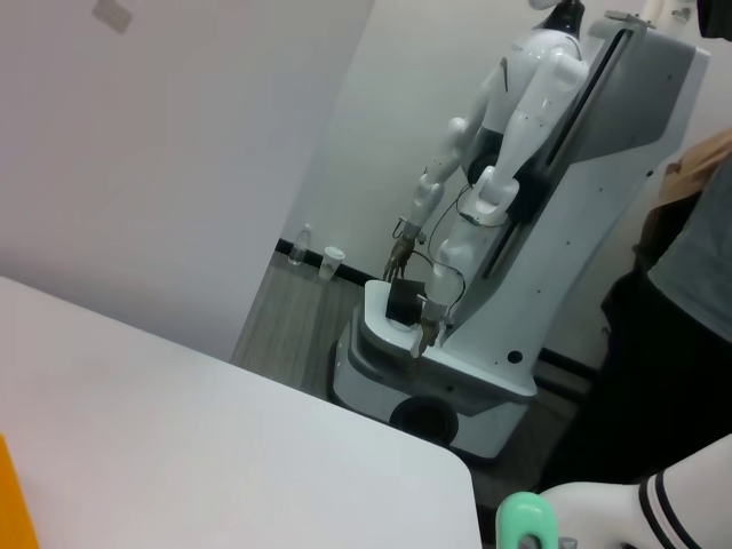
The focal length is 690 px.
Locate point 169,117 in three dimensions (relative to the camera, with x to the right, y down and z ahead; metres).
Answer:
(-0.172, -0.147, 0.640)

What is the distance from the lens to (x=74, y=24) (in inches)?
23.72

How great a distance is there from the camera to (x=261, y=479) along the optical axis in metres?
0.57

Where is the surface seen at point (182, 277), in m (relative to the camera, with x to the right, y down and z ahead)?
(-0.178, 0.000, 0.709)

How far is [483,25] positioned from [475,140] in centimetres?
77.2

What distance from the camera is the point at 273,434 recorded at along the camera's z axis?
62.2cm

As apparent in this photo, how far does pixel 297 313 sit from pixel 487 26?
123.3 centimetres

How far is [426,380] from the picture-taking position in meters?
2.02

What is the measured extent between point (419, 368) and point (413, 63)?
1.19 m

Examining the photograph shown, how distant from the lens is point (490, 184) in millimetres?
1703

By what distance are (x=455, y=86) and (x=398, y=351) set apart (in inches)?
45.18

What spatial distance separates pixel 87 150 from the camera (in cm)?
64.9

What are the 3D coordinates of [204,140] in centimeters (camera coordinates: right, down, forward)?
(-14.3, -12.8, 65.0)

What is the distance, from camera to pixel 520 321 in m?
2.00

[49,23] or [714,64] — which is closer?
[49,23]

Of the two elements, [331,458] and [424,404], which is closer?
[331,458]

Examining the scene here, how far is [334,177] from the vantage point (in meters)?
2.77

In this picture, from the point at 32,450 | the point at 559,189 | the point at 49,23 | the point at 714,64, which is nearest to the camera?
the point at 32,450

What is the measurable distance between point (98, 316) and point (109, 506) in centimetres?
23.4

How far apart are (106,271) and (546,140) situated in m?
1.27

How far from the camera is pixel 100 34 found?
607mm

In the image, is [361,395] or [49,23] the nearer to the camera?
[49,23]

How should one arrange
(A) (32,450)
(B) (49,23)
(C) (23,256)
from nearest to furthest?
(A) (32,450) < (B) (49,23) < (C) (23,256)
